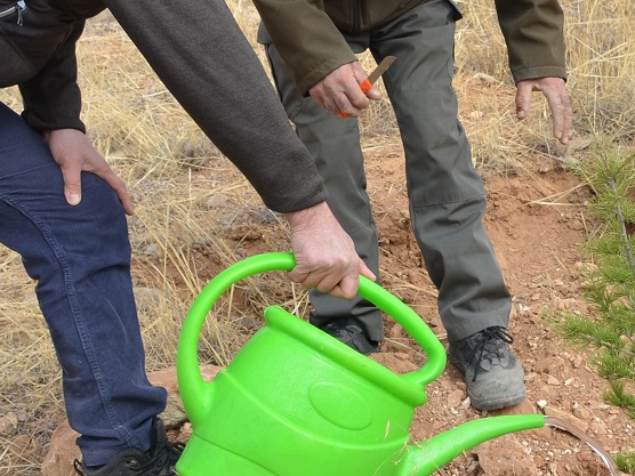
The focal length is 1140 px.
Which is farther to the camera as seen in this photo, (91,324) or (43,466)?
(43,466)

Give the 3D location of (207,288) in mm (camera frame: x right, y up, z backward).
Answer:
(-169, -79, -1859)

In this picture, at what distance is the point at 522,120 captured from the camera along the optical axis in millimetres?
3768

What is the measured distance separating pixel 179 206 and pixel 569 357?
4.53ft

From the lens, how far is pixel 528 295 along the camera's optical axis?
3229 millimetres

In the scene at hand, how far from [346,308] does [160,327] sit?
50 cm

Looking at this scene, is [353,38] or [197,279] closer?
[353,38]

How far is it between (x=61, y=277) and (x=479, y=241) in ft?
3.49

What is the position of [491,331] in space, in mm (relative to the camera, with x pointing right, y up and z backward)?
(430, -232, -2787)

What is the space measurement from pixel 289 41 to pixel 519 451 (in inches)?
41.4

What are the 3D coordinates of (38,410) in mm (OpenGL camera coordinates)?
(-663, -418, -2922)

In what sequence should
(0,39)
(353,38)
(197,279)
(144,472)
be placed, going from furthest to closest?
(197,279) → (353,38) → (144,472) → (0,39)

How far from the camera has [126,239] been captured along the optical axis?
7.43 ft

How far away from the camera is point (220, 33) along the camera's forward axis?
178 centimetres

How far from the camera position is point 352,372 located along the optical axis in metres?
1.94

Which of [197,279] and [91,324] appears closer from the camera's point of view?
[91,324]

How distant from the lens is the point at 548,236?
11.4 feet

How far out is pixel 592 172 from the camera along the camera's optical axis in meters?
2.09

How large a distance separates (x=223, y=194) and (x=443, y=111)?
1168 mm

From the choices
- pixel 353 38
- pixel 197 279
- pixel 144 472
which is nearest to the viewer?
pixel 144 472

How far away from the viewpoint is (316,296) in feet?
9.56

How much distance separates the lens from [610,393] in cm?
197

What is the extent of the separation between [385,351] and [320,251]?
3.68 feet
